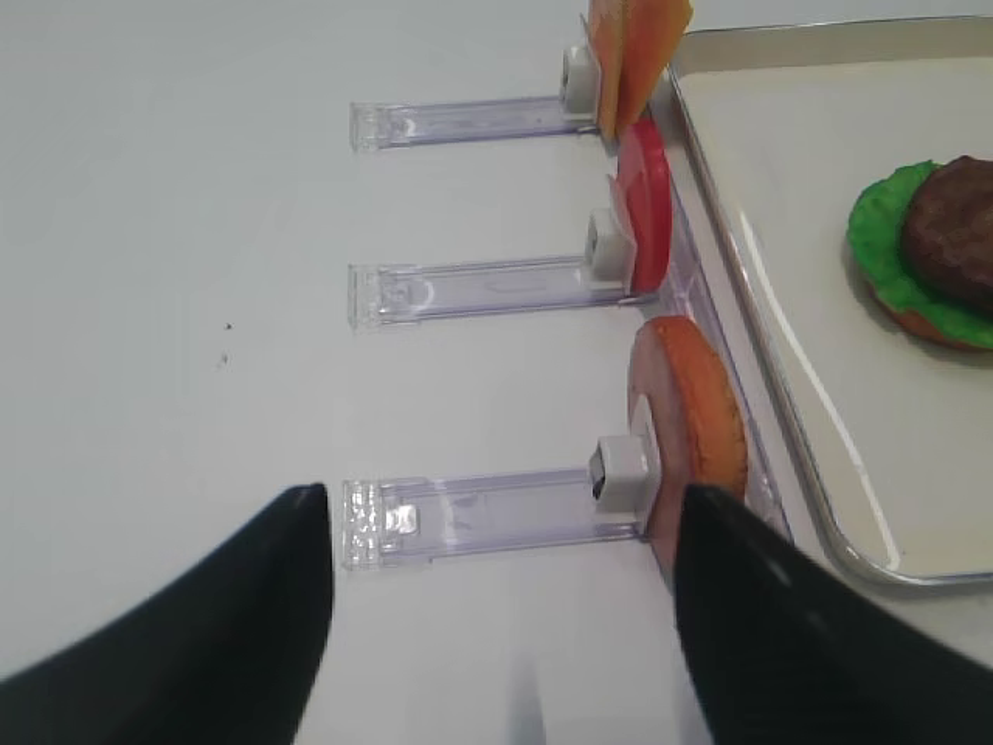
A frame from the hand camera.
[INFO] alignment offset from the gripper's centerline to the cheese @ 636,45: 0.079 m right and 0.066 m up.
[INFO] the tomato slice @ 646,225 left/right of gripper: Right.
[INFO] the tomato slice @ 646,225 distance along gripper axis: 0.248 m.
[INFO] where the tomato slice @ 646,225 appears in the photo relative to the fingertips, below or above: Above.
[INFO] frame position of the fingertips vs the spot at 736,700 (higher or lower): Higher.
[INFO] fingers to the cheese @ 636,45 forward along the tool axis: 0.347 m.
